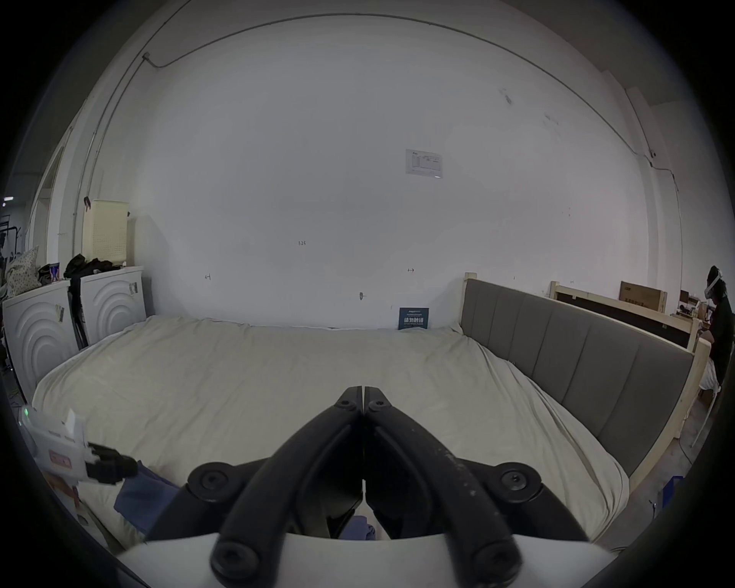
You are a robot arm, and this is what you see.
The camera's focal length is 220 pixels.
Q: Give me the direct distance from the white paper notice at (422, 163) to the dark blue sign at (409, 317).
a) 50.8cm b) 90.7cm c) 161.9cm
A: b
